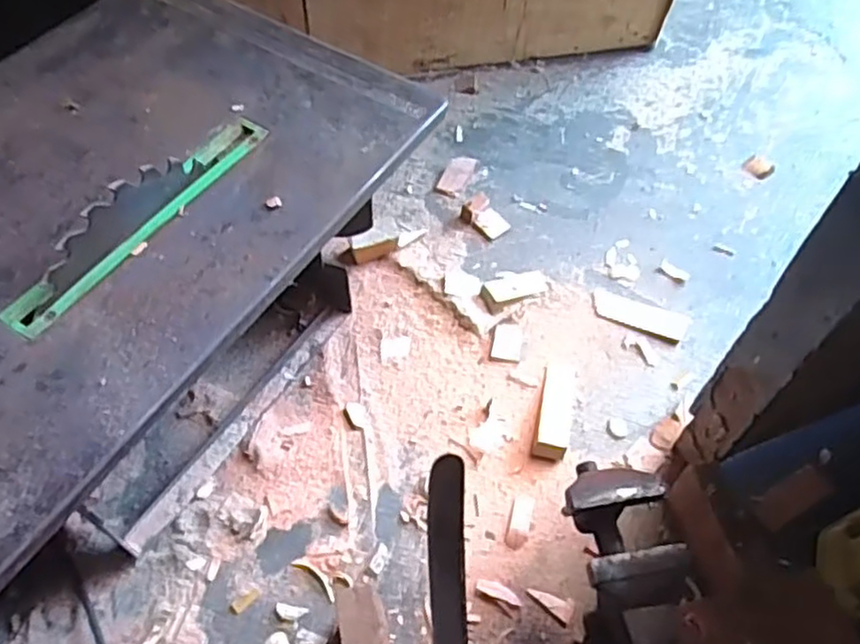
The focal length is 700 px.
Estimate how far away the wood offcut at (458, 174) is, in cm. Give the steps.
Opposite edges: (467, 157), (446, 195)
True size ≈ 5.3 cm
Size in pixels = √((467 − 446)² + (195 − 157)²) = 43 px
Depth = focal length × true size / size in pixels = 700 × 5.3 / 43 = 86.3 cm
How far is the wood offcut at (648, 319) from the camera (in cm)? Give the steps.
Opposite edges: (592, 300), (686, 332)
True size ≈ 10.5 cm
Size in pixels = √((686 − 592)² + (332 − 300)²) = 99 px
Depth = focal length × true size / size in pixels = 700 × 10.5 / 99 = 74.2 cm
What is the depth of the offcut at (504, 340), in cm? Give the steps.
Opposite edges: (506, 323), (506, 362)
True size ≈ 4.0 cm
Size in pixels = 362 − 323 = 39 px
Depth = focal length × true size / size in pixels = 700 × 4.0 / 39 = 71.8 cm
